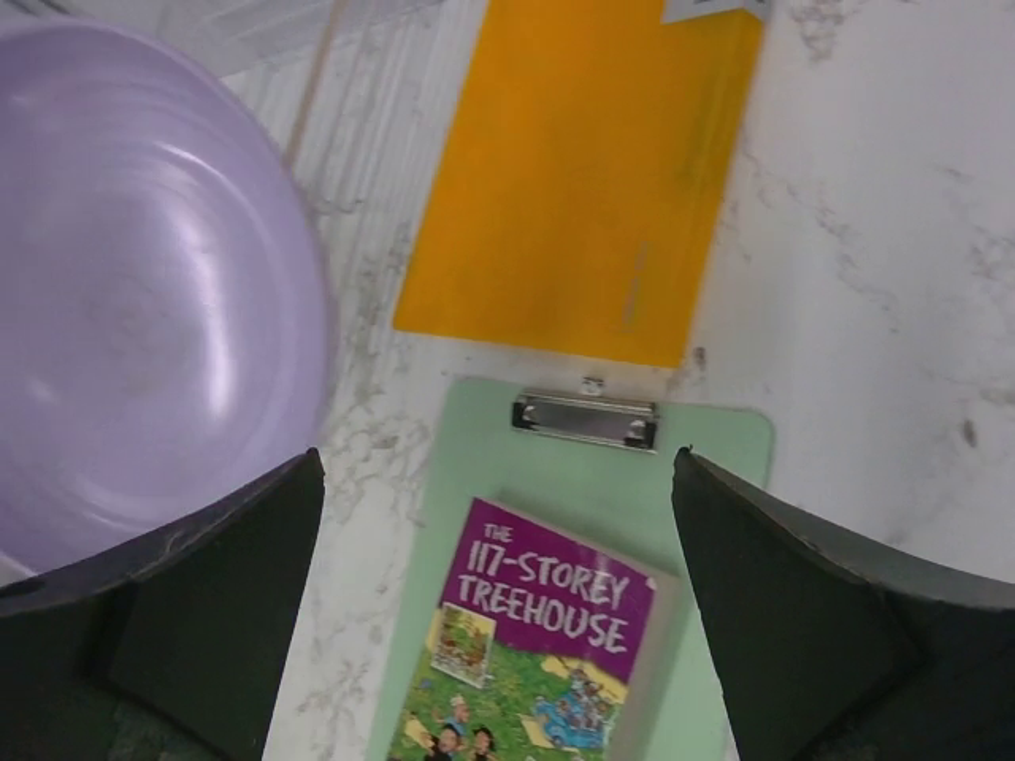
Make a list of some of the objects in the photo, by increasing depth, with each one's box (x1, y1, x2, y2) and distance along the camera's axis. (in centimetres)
- purple plastic bowl: [0, 21, 330, 572]; 23.2 cm
- purple book: [389, 499, 677, 761]; 33.0 cm
- green clipboard: [366, 379, 774, 761]; 35.5 cm
- orange folder: [395, 0, 763, 366]; 41.8 cm
- clear plastic container: [0, 0, 442, 239]; 62.7 cm
- wooden stick: [285, 0, 349, 170]; 65.8 cm

